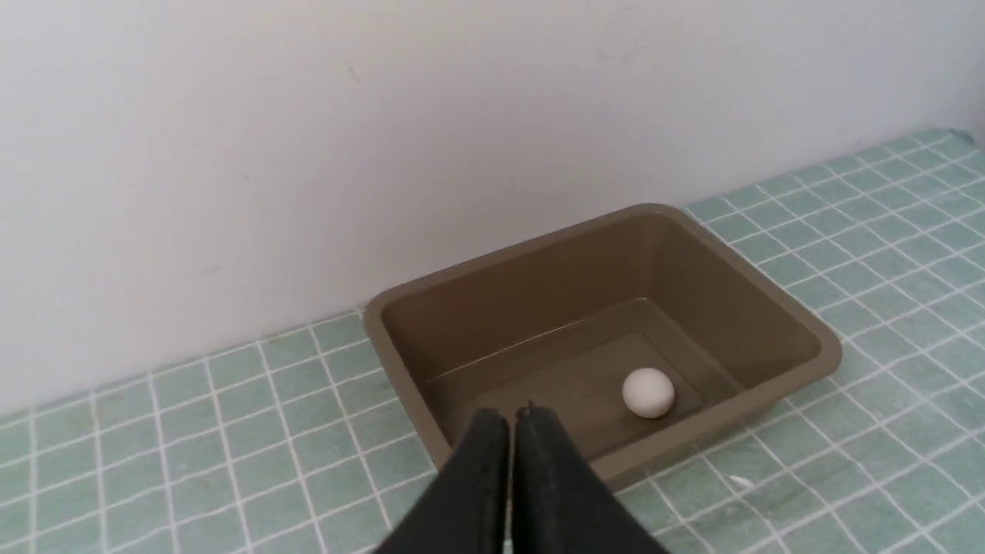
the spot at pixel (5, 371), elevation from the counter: 43 millimeters.
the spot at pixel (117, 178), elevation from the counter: 187 millimeters.
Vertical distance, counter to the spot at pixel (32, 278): 121 millimeters.
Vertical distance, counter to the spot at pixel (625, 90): 164 millimeters.
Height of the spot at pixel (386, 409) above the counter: 0 millimeters.
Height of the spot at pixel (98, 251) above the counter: 130 millimeters.
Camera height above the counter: 446 millimeters.
